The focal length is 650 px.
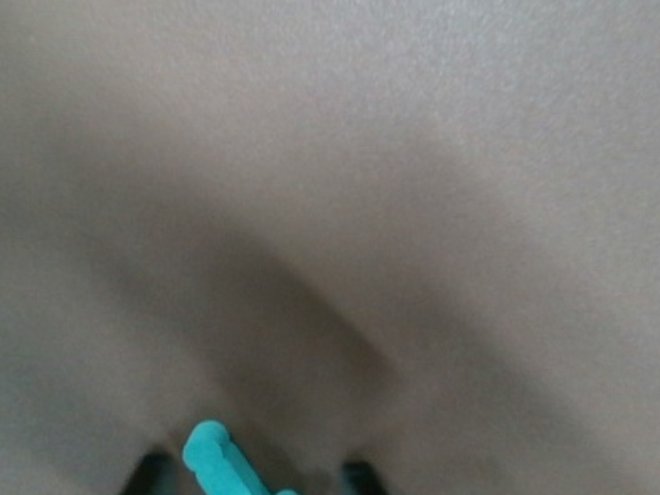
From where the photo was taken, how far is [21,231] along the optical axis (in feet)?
0.455

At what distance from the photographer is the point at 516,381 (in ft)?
0.474

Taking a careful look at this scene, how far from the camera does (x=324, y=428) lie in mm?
147

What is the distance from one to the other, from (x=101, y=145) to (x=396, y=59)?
6.3cm

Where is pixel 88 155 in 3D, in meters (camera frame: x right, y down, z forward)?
(-0.051, -0.019, 0.134)

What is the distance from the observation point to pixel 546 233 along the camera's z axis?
0.137m

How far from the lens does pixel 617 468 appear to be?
0.488 feet

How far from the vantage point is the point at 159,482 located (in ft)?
0.472

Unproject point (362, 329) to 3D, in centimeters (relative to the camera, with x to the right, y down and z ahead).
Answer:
(0.7, 1.8, 14.2)

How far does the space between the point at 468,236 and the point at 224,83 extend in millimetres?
59

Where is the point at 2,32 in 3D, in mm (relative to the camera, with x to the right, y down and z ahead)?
(-67, -44, 129)

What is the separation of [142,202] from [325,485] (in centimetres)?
7.6

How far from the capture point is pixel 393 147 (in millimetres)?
133

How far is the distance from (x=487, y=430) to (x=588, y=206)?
0.054 meters

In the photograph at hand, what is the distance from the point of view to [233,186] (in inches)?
5.33

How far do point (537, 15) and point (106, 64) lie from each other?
0.086 m

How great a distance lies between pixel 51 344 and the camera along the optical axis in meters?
0.144

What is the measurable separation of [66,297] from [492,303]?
0.304 feet
